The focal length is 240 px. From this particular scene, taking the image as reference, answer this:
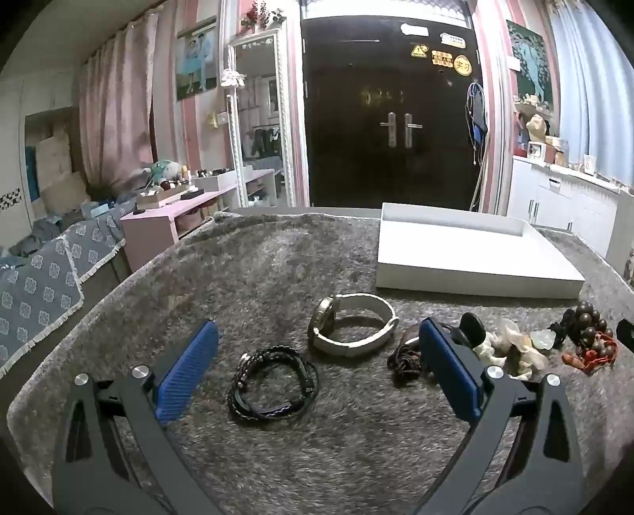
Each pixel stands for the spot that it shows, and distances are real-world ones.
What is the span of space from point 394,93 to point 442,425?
1951 mm

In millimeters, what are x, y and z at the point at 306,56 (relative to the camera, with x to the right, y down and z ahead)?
(-75, -1522, 1451)

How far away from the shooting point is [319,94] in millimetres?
1586

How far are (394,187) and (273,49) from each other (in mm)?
1384

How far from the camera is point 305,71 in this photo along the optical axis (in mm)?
1512

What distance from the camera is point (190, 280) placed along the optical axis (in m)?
0.30

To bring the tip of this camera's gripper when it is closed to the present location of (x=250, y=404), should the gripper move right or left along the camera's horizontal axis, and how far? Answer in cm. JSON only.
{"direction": "left", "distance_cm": 4.8}

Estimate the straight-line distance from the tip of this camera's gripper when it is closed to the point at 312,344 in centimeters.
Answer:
8.7

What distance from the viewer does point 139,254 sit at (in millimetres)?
1163

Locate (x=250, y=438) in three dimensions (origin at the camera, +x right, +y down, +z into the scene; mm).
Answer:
(-44, 124, 125)

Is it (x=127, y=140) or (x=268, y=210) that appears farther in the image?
(x=127, y=140)

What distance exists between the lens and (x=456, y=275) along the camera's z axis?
242 mm

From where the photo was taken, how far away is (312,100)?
1619 millimetres

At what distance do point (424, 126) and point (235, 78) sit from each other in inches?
55.85

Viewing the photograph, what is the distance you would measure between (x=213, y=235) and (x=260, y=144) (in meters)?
1.56

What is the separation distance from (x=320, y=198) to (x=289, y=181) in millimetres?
429

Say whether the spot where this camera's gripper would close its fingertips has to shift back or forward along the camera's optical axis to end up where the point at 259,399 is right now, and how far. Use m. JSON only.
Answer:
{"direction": "forward", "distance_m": 0.025}

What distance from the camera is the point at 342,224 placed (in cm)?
45.7

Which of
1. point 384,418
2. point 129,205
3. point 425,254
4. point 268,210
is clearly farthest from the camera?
point 129,205

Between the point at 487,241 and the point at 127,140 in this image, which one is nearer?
the point at 487,241

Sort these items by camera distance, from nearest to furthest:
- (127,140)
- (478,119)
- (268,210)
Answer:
(268,210) → (478,119) → (127,140)

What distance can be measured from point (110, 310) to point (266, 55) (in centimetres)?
176.7

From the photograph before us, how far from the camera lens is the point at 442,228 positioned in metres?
0.43

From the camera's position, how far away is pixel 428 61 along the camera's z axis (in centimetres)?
129.1

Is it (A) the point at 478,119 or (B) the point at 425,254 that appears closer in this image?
(B) the point at 425,254

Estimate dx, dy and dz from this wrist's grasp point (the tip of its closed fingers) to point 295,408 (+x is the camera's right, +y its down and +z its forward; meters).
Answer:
(-0.014, 0.073, 0.015)

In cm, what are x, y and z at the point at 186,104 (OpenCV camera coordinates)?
(-101.8, -116.4, 145.8)
